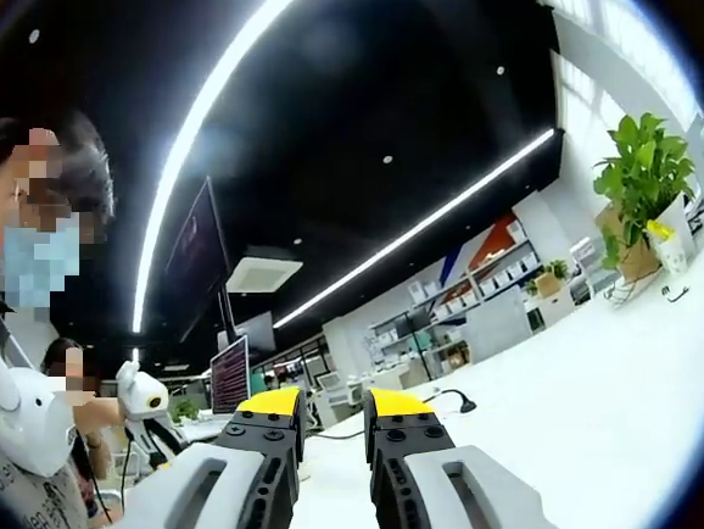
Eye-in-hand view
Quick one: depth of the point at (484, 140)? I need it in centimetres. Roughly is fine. 270 cm
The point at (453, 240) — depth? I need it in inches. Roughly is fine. 197 in
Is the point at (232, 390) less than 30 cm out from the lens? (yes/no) no
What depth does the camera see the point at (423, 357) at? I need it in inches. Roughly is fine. 143 in
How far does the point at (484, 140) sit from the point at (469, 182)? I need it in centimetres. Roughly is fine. 76 cm
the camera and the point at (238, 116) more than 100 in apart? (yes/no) no
